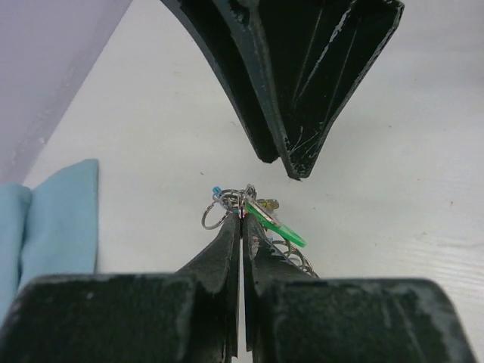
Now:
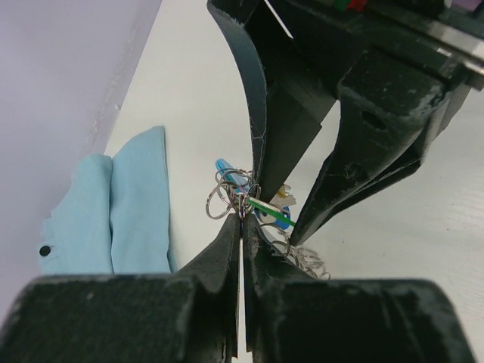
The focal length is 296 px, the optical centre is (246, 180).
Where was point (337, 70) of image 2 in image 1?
moved
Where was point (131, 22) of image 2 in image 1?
[70, 60]
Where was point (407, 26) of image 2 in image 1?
moved
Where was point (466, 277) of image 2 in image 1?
hidden
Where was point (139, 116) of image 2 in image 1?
[69, 150]
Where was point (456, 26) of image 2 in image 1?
moved
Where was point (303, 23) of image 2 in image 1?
moved
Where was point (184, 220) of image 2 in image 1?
[113, 257]
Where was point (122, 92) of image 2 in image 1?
[52, 126]
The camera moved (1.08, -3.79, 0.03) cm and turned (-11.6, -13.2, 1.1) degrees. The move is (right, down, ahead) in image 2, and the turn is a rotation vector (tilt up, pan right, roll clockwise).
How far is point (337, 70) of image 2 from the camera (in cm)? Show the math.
Match in image 1: it moved, so can't triangulate
Depth ≈ 10.8 cm
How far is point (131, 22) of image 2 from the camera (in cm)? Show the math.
Match in image 1: (70, 60)
Lens distortion: small
Corrected for the turn = (70, 60) rotated by (11.6, 13.2, -1.1) degrees = (137, 4)
Shift in y = 4 - 22 = -18 px
Pixels from centre = 4 - 180 = -176 px
Depth = (focal length * move down - pixels from centre * move ahead) / shift = (296 * (-3.79) - (-176) * 0.03) / (-18) = (-1121.84 - (-5.28)) / (-18) = -1116.56 / (-18) = 62.0 cm
